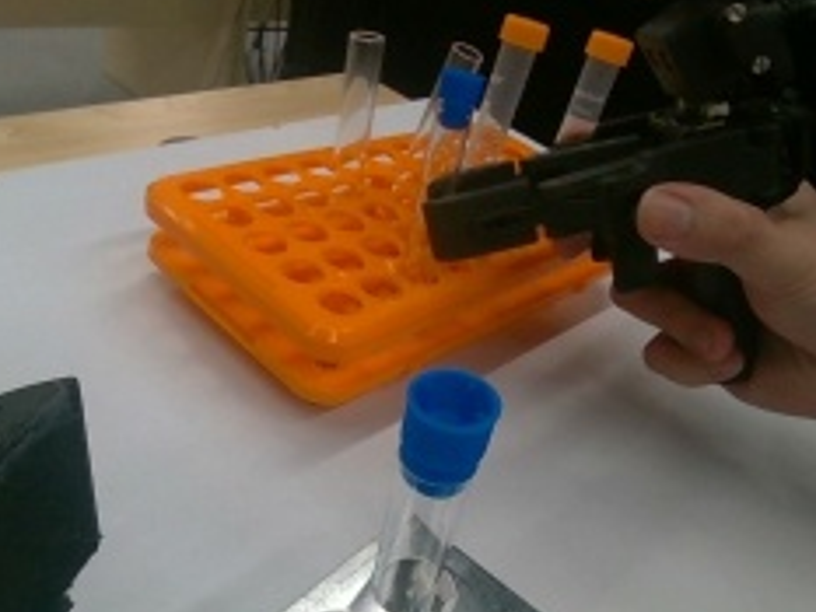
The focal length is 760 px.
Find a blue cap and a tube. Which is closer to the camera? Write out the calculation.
Blue cap: pixel (453, 403), depth ≈ 13.7 cm
Tube: pixel (611, 50), depth ≈ 36.5 cm
Compare the depths: 13.7 < 36.5
Answer: blue cap
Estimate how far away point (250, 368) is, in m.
0.32
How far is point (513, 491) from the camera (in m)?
0.30
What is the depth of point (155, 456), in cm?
27.4
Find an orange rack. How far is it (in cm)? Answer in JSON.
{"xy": [288, 239], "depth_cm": 31.4}
